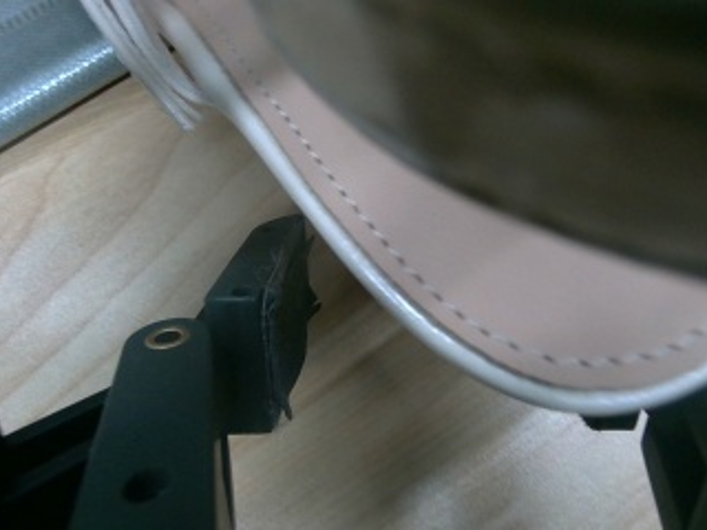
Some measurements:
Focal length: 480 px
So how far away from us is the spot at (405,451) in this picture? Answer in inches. 4.3in
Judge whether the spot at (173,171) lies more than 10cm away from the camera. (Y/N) Y
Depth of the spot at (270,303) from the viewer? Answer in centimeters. 7.7cm
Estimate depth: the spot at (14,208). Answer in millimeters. 122mm
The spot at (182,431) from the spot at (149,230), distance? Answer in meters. 0.075m
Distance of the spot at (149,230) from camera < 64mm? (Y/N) N
